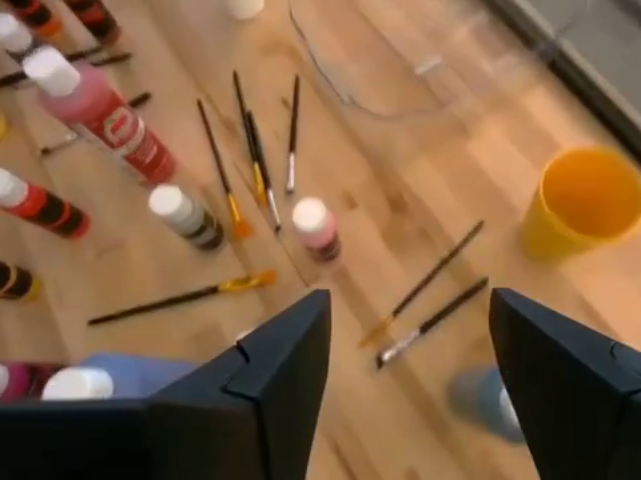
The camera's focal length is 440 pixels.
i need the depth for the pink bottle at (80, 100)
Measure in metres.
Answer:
0.334 m
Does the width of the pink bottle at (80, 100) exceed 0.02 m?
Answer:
yep
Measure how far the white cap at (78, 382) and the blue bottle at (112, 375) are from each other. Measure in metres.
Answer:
0.023 m
